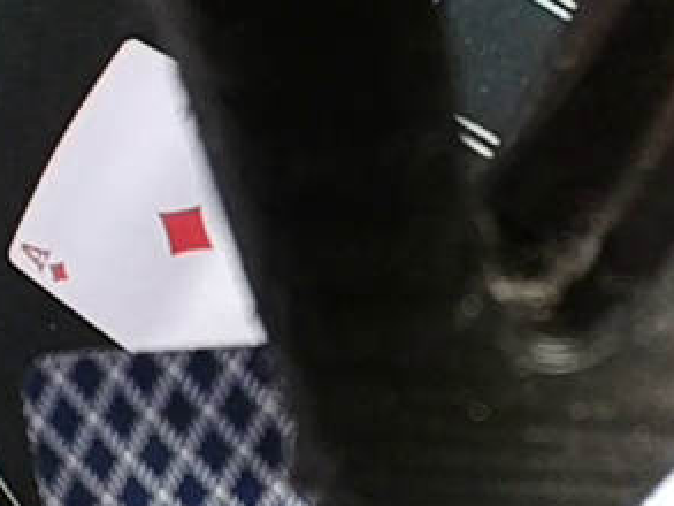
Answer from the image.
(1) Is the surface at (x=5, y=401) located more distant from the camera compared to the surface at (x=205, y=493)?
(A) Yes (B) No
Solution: (A) Yes
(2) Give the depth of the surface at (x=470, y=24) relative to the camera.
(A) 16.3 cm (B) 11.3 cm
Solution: (A) 16.3 cm
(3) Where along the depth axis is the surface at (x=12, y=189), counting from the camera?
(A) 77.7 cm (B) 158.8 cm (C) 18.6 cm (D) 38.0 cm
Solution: (C) 18.6 cm
